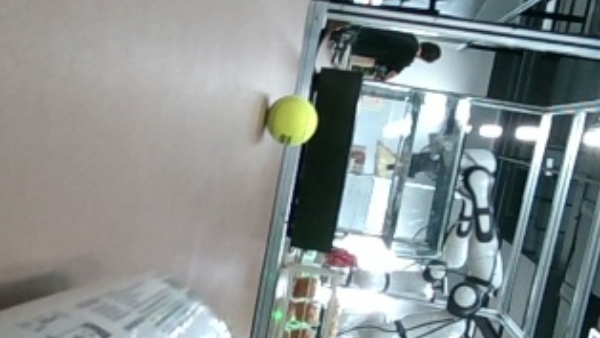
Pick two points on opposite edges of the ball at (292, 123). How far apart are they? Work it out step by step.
Real size ~ 6.4 cm
Opposite edges: (292, 96), (292, 144)
Size in the image = 144 - 96 = 48 px
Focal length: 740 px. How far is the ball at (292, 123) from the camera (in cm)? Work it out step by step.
Depth = focal length * real size / size in the image = 740 * 6.4 / 48 = 98.7 cm
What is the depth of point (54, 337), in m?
0.156
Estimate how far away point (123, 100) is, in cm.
34.0
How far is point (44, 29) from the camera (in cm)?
24.1
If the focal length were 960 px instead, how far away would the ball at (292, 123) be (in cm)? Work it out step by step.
Depth = focal length * real size / size in the image = 960 * 6.4 / 48 = 128.0 cm
